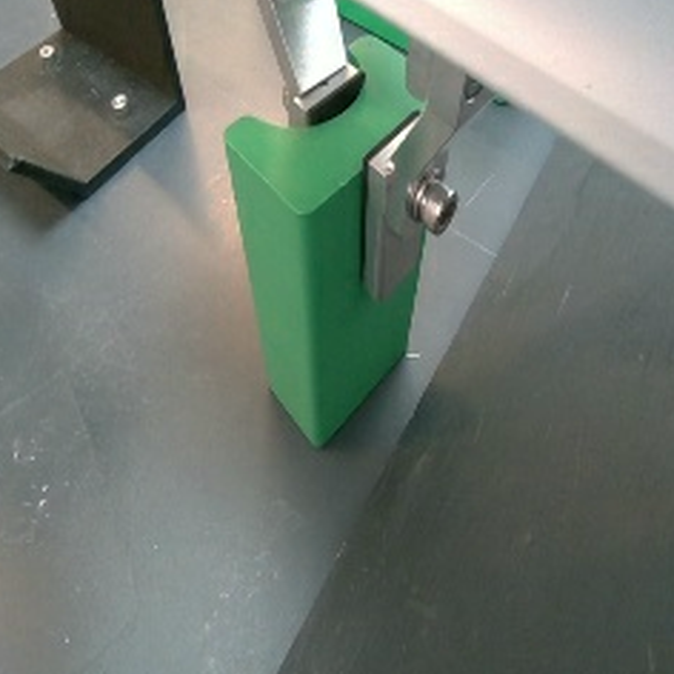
The extra depth of the dark fixture at pixel (81, 81) over pixel (352, 624) is 15.3 cm.
The extra depth of pixel (81, 572) over pixel (606, 141) is 10.5 cm.
The extra depth of pixel (67, 69) over pixel (104, 289) is 7.1 cm.
Along the camera's viewing axis, pixel (24, 664) is 15.4 cm out.
